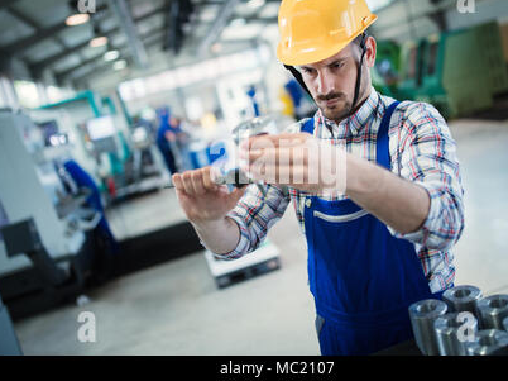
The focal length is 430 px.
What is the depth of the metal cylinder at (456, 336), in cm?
85.3
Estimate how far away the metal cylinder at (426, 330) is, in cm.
92.2
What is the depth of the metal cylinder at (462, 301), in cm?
97.6
